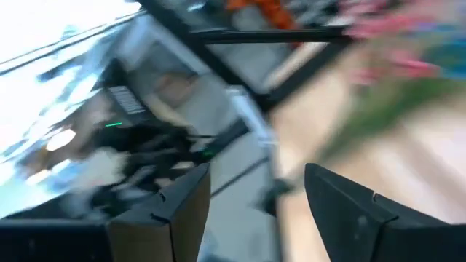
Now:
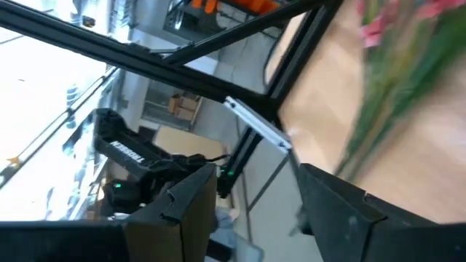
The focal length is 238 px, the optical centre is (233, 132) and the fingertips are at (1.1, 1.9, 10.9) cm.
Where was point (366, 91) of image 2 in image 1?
[349, 116]
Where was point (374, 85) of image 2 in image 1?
[356, 113]
